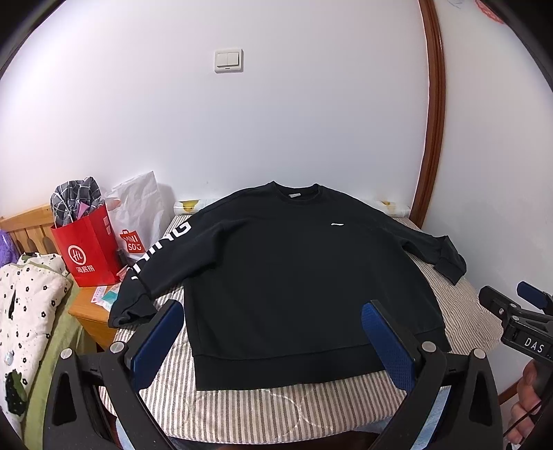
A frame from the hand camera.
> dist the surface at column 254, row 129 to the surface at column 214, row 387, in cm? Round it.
It comes to 66 centimeters.
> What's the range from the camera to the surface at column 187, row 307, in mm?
Somewhere near 342 millimeters.
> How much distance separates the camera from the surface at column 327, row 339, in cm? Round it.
Around 29 centimeters.
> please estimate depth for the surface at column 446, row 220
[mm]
649 millimeters.
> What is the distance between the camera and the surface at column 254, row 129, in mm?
Roughly 606 millimeters.
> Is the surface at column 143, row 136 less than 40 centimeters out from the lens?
no
